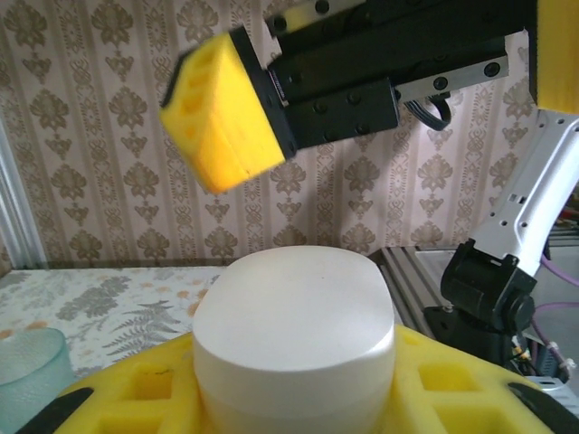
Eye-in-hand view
(1) Estimate the real-world distance between the spot at pixel column 476, row 116 and the spot at pixel column 332, row 80.
Solution: It's about 0.587 m.
(2) Does the camera see the case at column 294, row 334 from a shorter distance than the spot at pixel column 314, row 240? Return a boolean.
Solution: true
(3) From the camera's point of view, how much farther is the spot at pixel column 530, row 301 than the spot at pixel column 332, row 80?
Solution: Estimated 0.204 m.
(4) Straight-line distance, the case at column 294, row 334 to the spot at pixel column 530, row 301?
Solution: Just about 0.395 m.
(5) What distance is the spot at pixel column 476, row 116 from the camera at?
Solution: Its depth is about 0.636 m.
(6) The spot at pixel column 279, row 316 vs the spot at pixel column 293, row 121: is the first one nearer the camera? Return a boolean.
Solution: true
(7) Tell me the distance from the viewpoint to the spot at pixel column 193, row 158.
Solution: Around 0.106 m.
